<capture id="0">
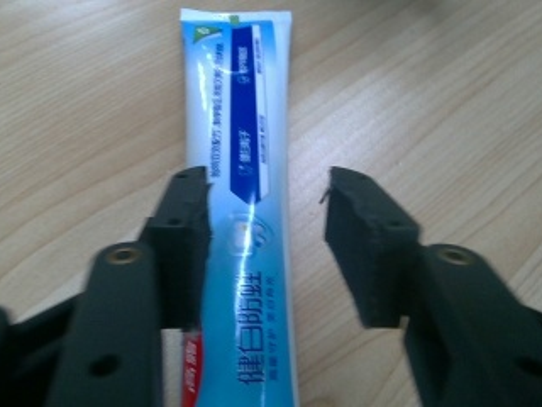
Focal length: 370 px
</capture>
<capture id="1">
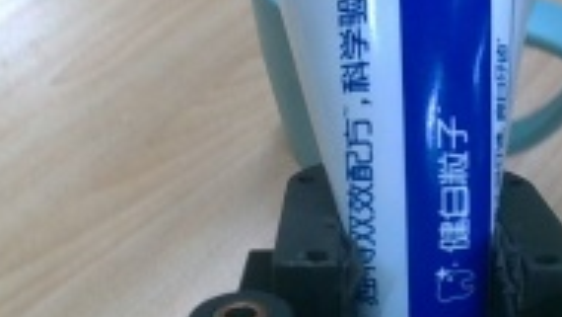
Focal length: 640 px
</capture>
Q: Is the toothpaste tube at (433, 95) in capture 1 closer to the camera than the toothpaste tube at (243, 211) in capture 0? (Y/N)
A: Y
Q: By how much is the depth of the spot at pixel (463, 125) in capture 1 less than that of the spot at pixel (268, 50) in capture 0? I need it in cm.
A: 7.9cm
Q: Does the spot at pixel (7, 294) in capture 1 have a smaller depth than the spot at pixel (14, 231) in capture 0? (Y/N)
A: N
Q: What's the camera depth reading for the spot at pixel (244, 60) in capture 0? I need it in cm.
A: about 15.7cm
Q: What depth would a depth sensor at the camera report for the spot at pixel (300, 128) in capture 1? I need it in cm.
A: about 23.8cm
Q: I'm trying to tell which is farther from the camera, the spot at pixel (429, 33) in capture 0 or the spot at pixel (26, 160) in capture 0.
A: the spot at pixel (429, 33) in capture 0
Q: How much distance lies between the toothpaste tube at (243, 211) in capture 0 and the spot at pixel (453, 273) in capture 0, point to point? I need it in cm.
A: about 7.6cm
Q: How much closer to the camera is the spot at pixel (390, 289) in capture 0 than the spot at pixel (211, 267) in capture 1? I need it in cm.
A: 17.0cm
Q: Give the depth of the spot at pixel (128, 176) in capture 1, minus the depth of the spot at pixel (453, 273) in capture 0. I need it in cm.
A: 20.5cm
